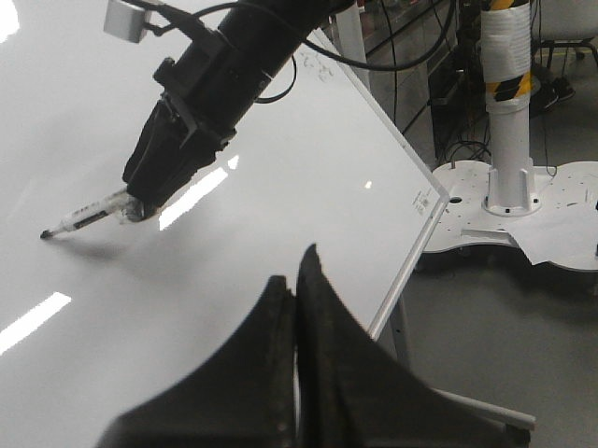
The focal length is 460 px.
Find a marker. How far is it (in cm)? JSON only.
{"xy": [117, 201], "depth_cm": 37.2}
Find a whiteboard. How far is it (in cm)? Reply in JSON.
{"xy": [316, 168], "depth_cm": 62.6}
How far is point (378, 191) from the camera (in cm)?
69.0
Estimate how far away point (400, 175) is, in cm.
74.6
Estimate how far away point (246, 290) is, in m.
0.48
